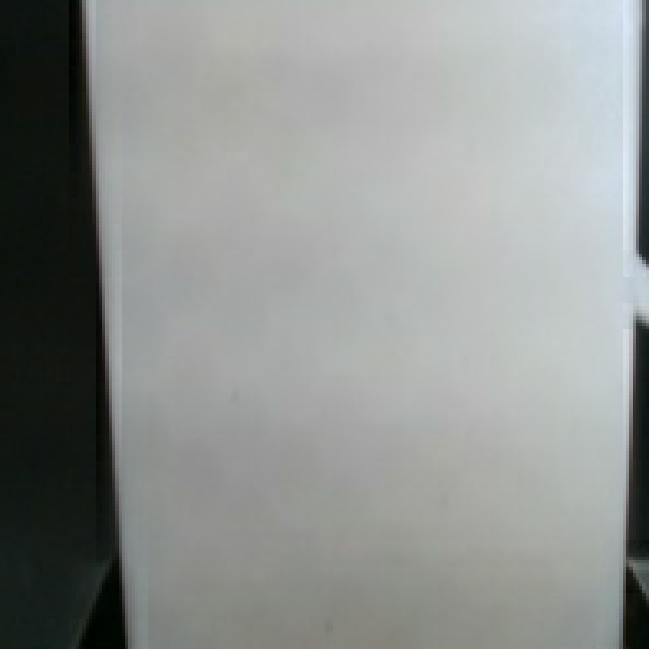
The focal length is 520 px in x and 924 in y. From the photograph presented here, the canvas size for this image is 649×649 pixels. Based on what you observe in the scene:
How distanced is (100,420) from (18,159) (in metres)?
0.068

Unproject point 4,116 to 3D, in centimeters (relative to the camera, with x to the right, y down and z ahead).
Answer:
(-12.6, -4.6, 20.9)

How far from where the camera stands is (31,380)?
0.225 meters

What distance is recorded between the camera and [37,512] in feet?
0.765

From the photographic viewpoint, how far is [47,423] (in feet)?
0.748

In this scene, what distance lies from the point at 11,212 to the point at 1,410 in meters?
0.049

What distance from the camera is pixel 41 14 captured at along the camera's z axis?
0.671 feet

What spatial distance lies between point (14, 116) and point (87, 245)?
38mm

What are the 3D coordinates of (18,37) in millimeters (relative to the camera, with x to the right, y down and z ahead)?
(-119, -62, 205)

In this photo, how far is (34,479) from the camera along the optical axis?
0.758 ft

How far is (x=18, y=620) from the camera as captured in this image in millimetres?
240

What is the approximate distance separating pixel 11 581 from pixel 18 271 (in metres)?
0.080

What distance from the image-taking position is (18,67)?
8.13 inches

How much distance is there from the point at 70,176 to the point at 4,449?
0.244ft

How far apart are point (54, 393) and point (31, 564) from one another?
47 millimetres

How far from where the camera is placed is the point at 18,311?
0.723 feet

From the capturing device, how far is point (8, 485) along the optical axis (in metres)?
0.231

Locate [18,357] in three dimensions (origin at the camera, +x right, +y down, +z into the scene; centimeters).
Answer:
(-12.9, 0.8, 22.3)
